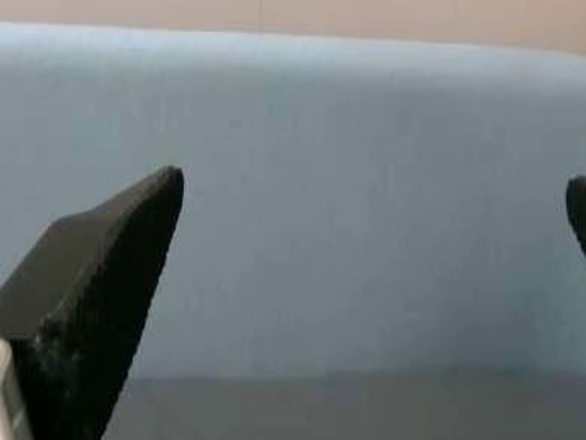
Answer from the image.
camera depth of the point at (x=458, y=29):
770 millimetres
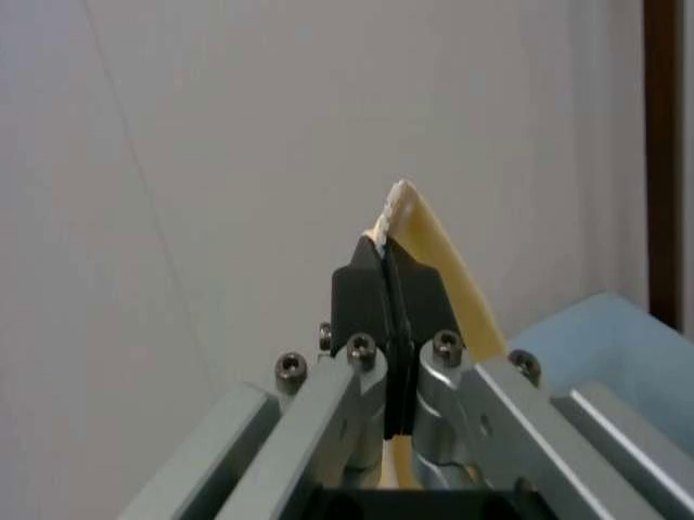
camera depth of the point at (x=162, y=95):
482 millimetres
